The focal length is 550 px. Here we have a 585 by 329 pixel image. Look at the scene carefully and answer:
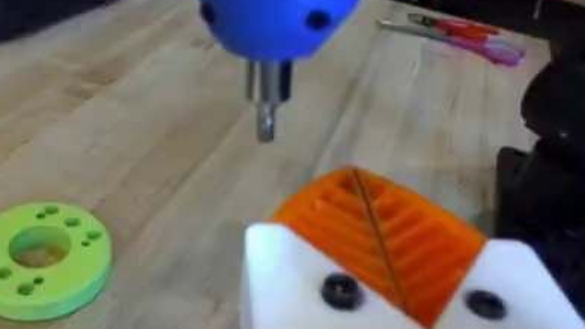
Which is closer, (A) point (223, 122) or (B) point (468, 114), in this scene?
(A) point (223, 122)

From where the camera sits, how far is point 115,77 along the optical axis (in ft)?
1.835

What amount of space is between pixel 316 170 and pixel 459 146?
17.2cm

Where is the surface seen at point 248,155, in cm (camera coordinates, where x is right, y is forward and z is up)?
(-4.0, 49.5, 0.8)

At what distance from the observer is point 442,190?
1.688 ft

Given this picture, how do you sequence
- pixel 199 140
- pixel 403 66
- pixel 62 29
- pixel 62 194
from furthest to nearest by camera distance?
pixel 403 66
pixel 62 29
pixel 199 140
pixel 62 194

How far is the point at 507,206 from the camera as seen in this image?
48.1 cm

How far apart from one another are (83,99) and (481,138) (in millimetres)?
412

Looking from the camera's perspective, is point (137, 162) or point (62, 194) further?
point (137, 162)

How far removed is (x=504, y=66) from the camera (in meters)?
0.787

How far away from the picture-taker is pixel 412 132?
0.589 m

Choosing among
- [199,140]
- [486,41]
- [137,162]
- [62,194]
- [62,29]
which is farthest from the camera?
[486,41]

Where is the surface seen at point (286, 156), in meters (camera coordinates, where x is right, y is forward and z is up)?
(-0.006, 0.505, 0.007)

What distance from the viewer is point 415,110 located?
63.2 centimetres

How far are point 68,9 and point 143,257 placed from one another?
0.406m

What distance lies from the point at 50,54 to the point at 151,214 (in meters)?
0.277

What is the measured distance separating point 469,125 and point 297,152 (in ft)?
0.724

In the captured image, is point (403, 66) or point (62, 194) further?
point (403, 66)

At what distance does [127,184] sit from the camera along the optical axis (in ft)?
1.402

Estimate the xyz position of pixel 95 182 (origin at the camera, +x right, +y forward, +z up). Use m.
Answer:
(-0.157, 0.421, -0.015)

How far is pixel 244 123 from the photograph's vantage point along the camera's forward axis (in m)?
0.536

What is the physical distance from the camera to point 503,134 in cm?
62.4

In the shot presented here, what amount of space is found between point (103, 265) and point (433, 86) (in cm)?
48.4
